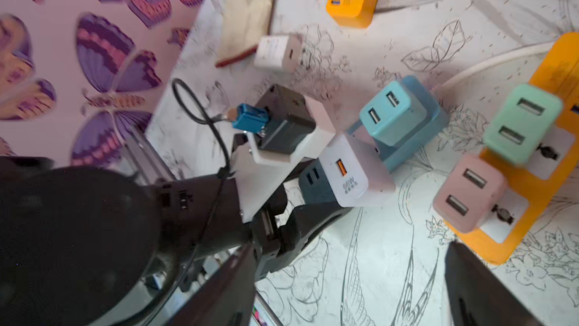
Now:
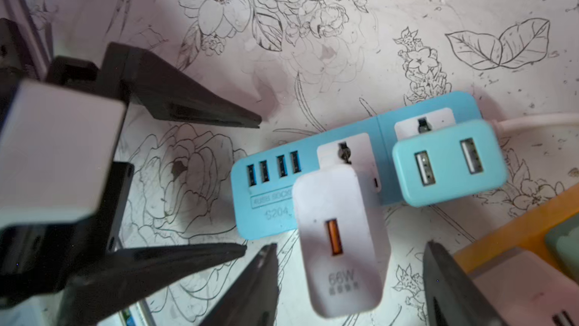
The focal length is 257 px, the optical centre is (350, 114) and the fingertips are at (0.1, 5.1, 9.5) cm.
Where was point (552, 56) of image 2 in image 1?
[469, 39]
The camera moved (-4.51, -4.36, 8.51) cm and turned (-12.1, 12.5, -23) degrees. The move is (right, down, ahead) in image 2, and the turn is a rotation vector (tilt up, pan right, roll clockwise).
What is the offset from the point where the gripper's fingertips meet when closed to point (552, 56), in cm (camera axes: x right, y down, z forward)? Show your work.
Match in image 1: (469, 39)
Lens distortion: small
Without the rotation = (469, 39) rotated by (12.1, -12.5, 23) degrees = (442, 29)
Shift in x = 442 - 552 = -110 px
Pixels from centre = 442 - 350 = 92 px
Depth = (focal length * move right - pixels from centre * move ahead) / shift = (257 * (-4.51) - 92 * 8.51) / (-110) = (-1159.07 - 782.92) / (-110) = -1941.99 / (-110) = 17.7 cm
Right of the camera ~ 14.0 cm
Down from the camera ~ -3.7 cm
From the fingertips = (right, down, depth) - fingertips = (14.0, -3.7, 17.7) - (0.1, 5.1, 9.5) = (13.9, -8.8, 8.2) cm
Is that point where the fingertips would close? no
